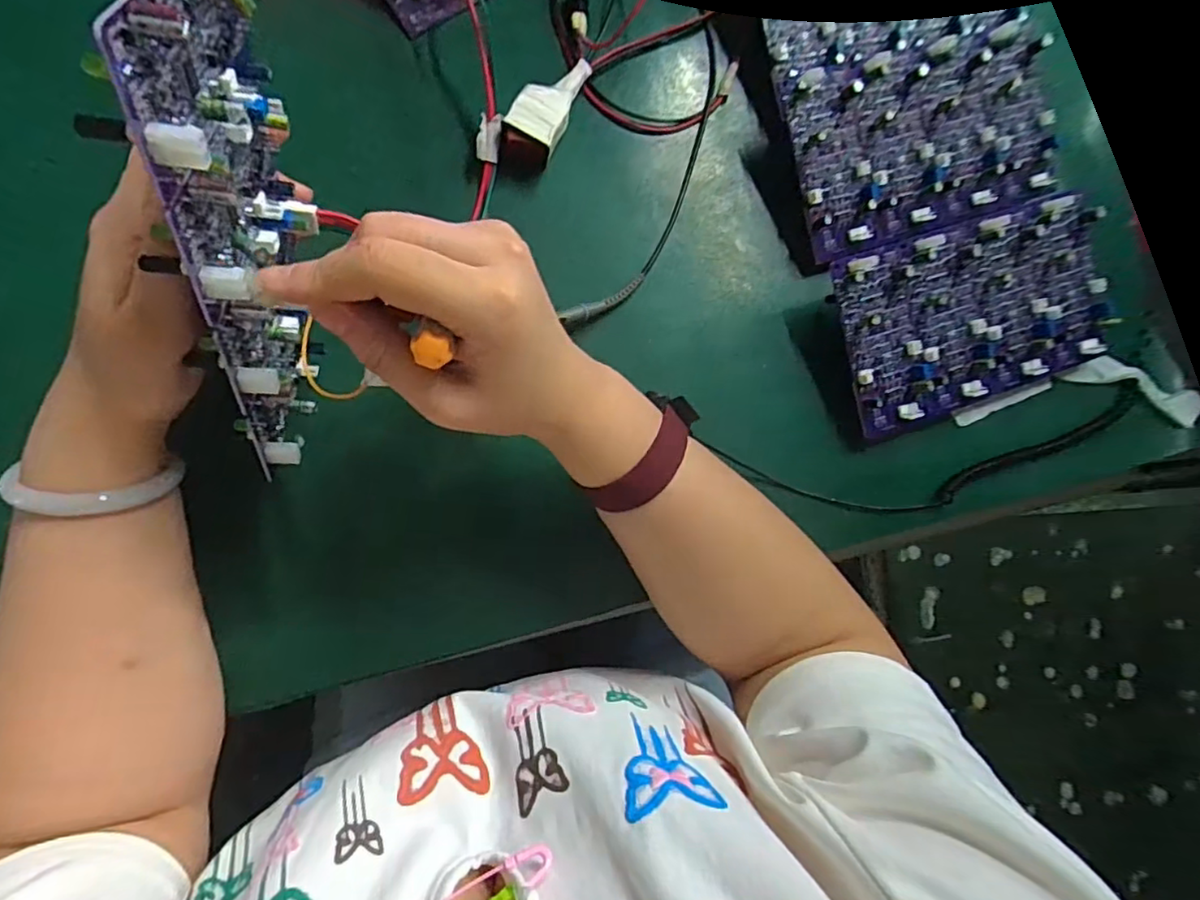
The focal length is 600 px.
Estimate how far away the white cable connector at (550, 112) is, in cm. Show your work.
Opposite edges: (583, 58), (519, 178)
True size ≈ 8.3 cm
Size in the image = √((583 - 519)² + (178 - 58)²) = 136 px
Distance from the camera = focal length · true size / size in the image = 600 · 8.3 / 136 = 36.6 cm
